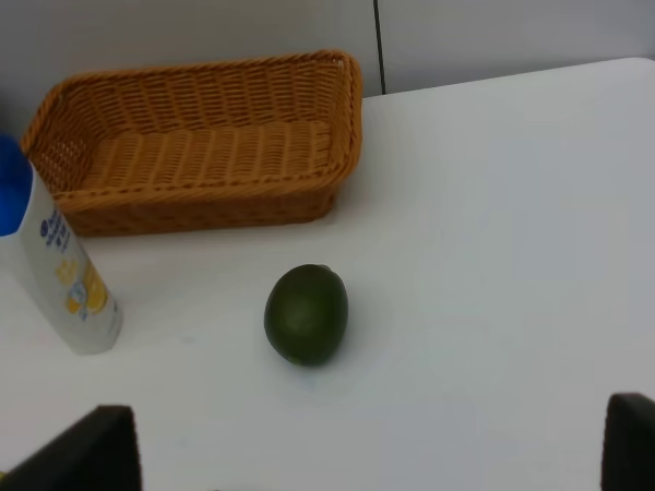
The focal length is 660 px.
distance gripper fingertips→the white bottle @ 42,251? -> Roughly 13.3 in.
